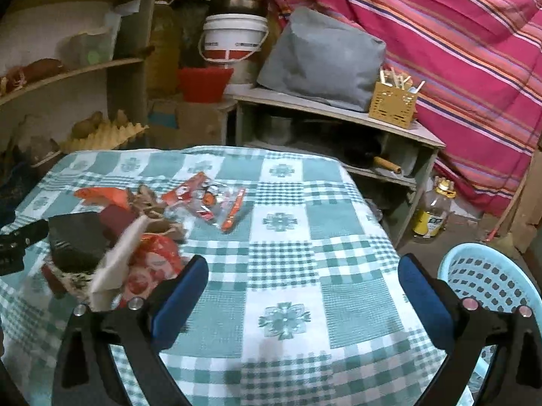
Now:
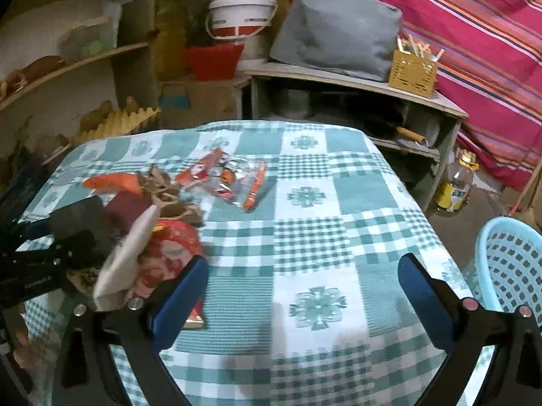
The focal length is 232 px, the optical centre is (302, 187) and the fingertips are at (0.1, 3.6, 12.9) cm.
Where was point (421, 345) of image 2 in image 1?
[380, 358]
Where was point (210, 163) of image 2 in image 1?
[194, 186]
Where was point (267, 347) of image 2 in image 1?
[238, 352]
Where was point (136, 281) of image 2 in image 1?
[123, 287]
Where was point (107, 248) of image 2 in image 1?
[97, 255]
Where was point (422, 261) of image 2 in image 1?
[384, 283]
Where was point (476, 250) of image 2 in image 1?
[438, 275]
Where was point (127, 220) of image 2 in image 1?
[118, 231]
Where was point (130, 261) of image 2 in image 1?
[121, 268]
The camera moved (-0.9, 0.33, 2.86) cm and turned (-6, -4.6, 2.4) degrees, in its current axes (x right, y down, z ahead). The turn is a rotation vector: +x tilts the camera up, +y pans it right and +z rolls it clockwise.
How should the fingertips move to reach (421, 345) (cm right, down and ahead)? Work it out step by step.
In image 1: (380, 358)
Lens distortion: large, but it has little effect on this depth
With the camera's turn undone = (380, 358) rotated by (6, 4.6, -2.4) degrees = (402, 324)
Parallax in y = 324 − 345 = -21 px
Pixels from centre = 324 − 187 = 137 px
Depth = (focal length × move down − pixels from centre × move ahead) ÷ parallax = (232 × 0.33 − 137 × 2.86) ÷ (-21) = (76.56 − 391.82) ÷ (-21) = -315.26 ÷ (-21) = 15.0 cm
Right of the camera ≈ 10.6 cm
Down from the camera ≈ 14.1 cm
From the fingertips = (right, down, depth) − fingertips = (10.6, 14.1, 15.0) − (0.1, 3.6, 12.9) = (10.5, 10.5, 2.1) cm
Between the fingers? no
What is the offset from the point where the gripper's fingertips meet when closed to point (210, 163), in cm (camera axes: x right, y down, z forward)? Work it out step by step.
In image 1: (194, 186)
Lens distortion: small
With the camera's turn undone = (194, 186) rotated by (6, 4.6, -2.4) degrees = (215, 166)
Parallax in x = 215 − 210 = 5 px, too small to triangulate
Depth ≈ 29.0 cm
Right of the camera ≈ -12.1 cm
Down from the camera ≈ -3.1 cm
From the fingertips = (right, down, depth) − fingertips = (-12.1, -3.1, 29.0) − (0.1, 3.6, 12.9) = (-12.2, -6.7, 16.1) cm
Between the fingers? no
